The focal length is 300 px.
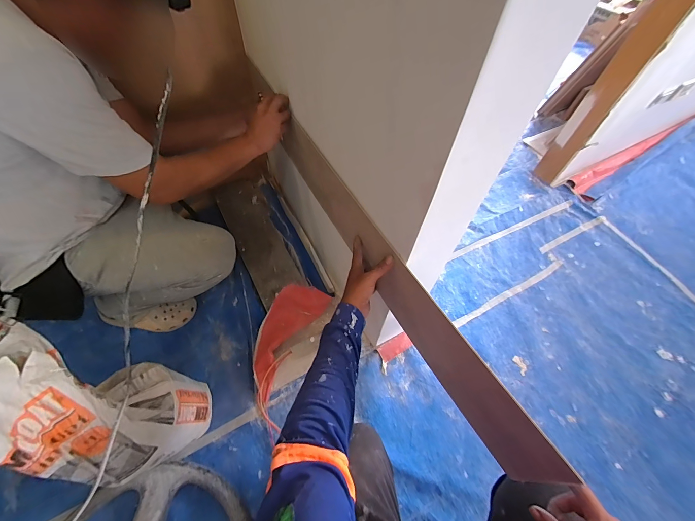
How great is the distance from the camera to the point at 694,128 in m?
1.521

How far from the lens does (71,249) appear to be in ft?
2.155

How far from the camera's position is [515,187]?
1379 mm

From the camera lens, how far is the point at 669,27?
2.852 feet

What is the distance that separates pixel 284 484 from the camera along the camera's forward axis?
33.8 cm

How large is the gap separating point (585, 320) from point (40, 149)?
1.458 m

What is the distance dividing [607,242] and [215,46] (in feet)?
5.042

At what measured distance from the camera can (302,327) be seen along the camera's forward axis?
962mm

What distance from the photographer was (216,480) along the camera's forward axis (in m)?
0.737

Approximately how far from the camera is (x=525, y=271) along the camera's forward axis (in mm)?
1122

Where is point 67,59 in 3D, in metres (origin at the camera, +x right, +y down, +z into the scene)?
(-0.441, -0.317, 0.478)

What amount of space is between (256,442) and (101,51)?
3.175 ft

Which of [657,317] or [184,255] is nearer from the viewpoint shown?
[184,255]

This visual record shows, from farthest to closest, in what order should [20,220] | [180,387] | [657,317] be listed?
[657,317] → [180,387] → [20,220]

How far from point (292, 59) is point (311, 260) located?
62.4 cm

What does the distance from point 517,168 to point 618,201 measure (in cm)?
43.5

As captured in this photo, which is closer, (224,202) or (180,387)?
(180,387)

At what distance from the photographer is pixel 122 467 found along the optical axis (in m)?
0.601

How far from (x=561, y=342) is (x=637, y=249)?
56.1 centimetres

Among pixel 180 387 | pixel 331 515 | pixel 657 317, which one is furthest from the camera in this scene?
pixel 657 317

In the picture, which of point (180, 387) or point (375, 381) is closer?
point (180, 387)

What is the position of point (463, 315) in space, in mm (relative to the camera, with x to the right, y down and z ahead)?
(392, 185, 1021)

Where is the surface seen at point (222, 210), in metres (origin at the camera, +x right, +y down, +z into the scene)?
(-0.493, -0.199, 1.196)
